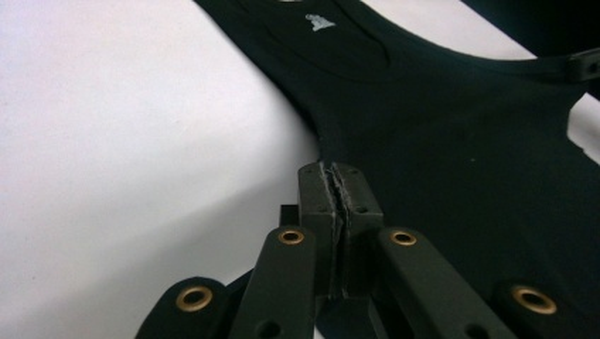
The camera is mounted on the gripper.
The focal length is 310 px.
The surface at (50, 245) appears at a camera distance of 11.7cm.
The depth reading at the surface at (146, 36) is 20.8cm.
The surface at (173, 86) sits 18.8cm from the camera.
